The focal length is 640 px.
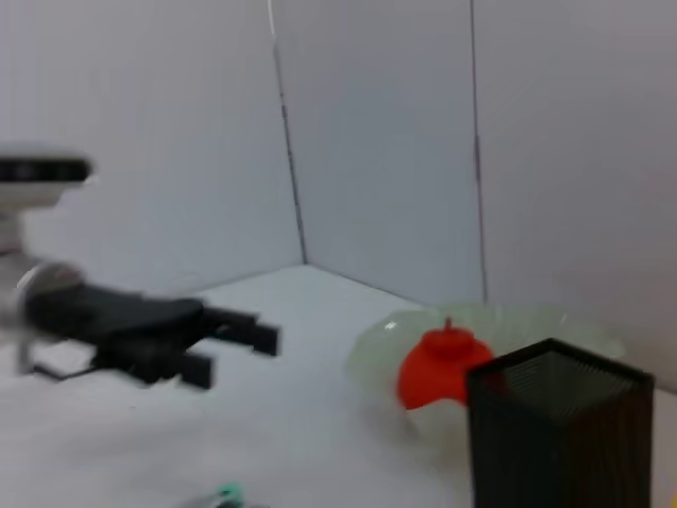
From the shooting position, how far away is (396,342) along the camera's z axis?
58.8 centimetres

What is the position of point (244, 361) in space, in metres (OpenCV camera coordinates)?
(-0.108, 0.114, 0.686)

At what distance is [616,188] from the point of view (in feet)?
1.72

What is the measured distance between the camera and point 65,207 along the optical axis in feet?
2.74

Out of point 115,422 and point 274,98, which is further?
point 274,98

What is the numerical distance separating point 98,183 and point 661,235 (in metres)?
0.67

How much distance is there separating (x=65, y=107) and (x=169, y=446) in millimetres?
488

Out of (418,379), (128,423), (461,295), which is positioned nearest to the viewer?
(418,379)

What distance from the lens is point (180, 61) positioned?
34.27 inches

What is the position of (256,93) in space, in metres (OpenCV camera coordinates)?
(-0.129, -0.235, 0.933)

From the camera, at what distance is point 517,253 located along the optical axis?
24.87 inches

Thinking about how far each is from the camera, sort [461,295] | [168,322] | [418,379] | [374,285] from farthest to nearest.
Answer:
[374,285] → [461,295] → [418,379] → [168,322]

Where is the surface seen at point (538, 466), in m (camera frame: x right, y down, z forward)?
(0.099, 0.108, 0.331)

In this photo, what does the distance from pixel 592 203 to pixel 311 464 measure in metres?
0.31

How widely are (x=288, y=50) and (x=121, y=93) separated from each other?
23.5 cm

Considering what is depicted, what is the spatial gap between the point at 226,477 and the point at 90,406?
8.23 inches

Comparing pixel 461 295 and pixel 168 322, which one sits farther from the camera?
pixel 461 295

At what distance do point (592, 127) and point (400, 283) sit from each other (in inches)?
13.75

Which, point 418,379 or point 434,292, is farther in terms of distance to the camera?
point 434,292

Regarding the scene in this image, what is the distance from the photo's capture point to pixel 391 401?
0.55m

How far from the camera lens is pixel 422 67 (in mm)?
684

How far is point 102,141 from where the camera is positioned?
841mm

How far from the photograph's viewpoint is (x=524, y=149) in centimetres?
59.2
